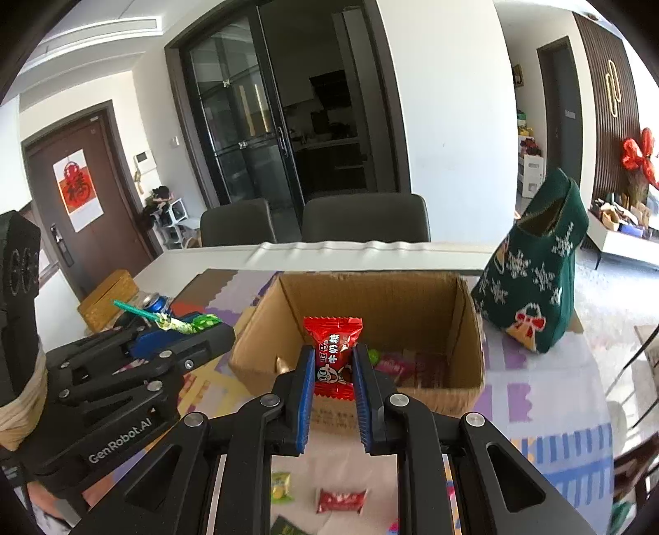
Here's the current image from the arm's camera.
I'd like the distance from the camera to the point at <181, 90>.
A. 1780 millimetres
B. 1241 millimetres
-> B
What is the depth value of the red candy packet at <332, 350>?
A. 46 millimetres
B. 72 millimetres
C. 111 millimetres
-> C
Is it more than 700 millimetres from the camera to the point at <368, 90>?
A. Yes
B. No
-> A
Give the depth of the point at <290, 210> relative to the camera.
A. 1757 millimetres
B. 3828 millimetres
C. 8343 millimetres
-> A
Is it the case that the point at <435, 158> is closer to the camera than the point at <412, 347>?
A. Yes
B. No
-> B
